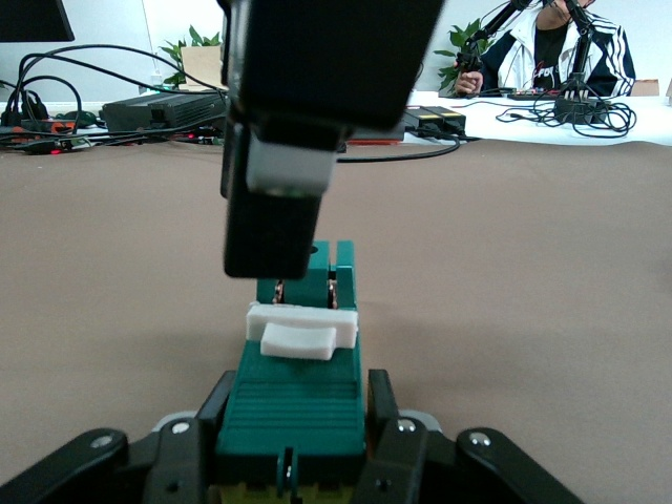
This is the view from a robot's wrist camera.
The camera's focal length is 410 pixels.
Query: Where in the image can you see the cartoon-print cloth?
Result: I can't see the cartoon-print cloth here.
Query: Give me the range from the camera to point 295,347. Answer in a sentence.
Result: The camera sees point 295,347 at a depth of 0.132 meters.
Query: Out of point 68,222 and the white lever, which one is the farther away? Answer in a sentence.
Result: In terms of distance to the camera, between point 68,222 and the white lever the larger belongs to point 68,222.
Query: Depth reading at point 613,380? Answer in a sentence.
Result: Along the camera's viewing axis, point 613,380 is 0.175 meters out.
